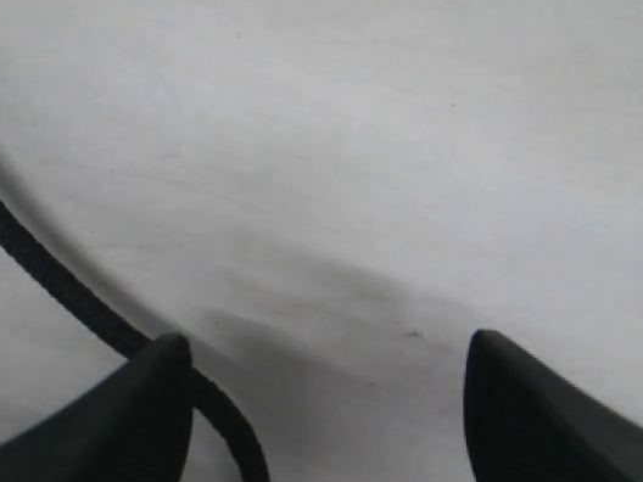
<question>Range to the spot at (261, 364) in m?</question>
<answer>approx. 0.16 m</answer>
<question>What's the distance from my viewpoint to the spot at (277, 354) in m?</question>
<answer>approx. 0.16 m</answer>
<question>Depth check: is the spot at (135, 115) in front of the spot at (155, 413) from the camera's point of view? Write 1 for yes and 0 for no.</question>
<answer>0</answer>
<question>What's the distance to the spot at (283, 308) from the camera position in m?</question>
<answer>approx. 0.16 m</answer>
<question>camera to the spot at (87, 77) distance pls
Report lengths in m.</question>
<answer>approx. 0.15 m</answer>
